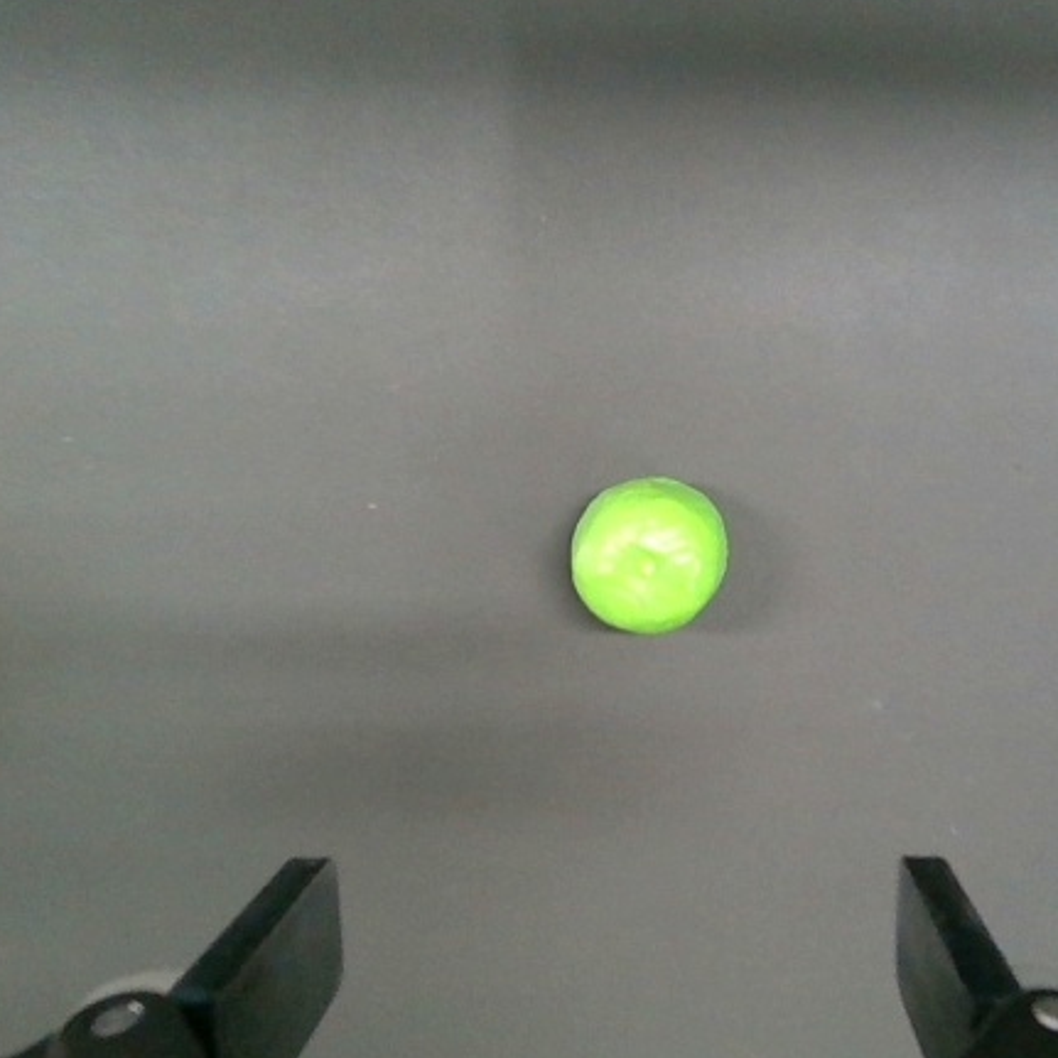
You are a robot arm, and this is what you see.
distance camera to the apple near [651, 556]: 441 mm
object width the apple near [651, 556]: 75 mm
